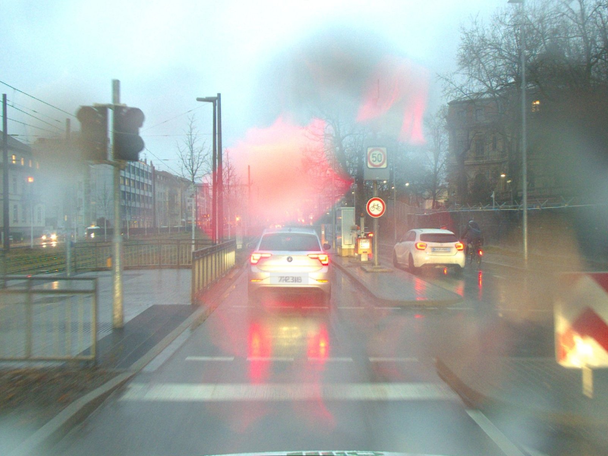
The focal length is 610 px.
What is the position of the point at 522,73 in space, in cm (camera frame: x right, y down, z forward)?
(188, -127, 526)

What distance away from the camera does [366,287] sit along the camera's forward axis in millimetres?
19054

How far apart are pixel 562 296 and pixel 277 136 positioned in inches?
582

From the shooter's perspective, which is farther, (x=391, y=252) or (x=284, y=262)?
(x=391, y=252)

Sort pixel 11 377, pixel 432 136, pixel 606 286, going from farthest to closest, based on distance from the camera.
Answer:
pixel 432 136 → pixel 11 377 → pixel 606 286

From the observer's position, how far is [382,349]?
753 inches

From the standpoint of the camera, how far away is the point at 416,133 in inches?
742

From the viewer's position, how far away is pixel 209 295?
13.1 metres

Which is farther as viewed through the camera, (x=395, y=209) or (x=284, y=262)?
(x=395, y=209)

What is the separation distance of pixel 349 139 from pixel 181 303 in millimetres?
9213

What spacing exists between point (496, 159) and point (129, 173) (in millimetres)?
5504

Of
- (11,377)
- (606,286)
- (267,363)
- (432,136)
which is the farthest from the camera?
(432,136)

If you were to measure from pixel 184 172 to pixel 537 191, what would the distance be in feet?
67.1

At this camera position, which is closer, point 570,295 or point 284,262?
point 570,295

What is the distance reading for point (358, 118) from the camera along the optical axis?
18.9 m

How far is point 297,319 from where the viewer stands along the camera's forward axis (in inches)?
453

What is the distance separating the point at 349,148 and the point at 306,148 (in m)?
1.36

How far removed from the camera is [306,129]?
18.9 metres

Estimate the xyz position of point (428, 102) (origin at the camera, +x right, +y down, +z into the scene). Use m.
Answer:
(3.79, -3.62, 18.62)

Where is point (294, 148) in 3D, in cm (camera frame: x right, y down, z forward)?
(-30, -235, 1894)

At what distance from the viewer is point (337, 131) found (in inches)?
747

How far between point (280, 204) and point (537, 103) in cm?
688

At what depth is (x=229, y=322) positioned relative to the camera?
1143 centimetres
